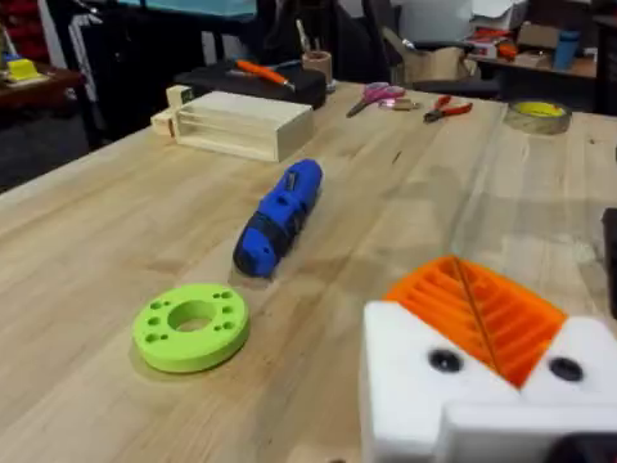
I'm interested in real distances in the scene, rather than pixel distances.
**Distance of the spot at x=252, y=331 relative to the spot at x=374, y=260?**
The spot at x=252, y=331 lies at a distance from the spot at x=374, y=260 of about 148 millimeters.

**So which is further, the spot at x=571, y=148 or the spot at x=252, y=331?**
Of the pair the spot at x=571, y=148 and the spot at x=252, y=331, the one farther out is the spot at x=571, y=148.

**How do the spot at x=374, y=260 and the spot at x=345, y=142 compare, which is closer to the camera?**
Between the spot at x=345, y=142 and the spot at x=374, y=260, the nearer to the camera turns out to be the spot at x=374, y=260.

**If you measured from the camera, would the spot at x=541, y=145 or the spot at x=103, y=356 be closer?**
Comparing how far the spot at x=541, y=145 and the spot at x=103, y=356 are from the camera, the nearer is the spot at x=103, y=356.

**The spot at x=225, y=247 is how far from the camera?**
The distance between the lens and the spot at x=225, y=247 is 501 millimeters.

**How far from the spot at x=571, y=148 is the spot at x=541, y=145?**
Taking depth into account, the spot at x=541, y=145 and the spot at x=571, y=148 are 43 millimeters apart.

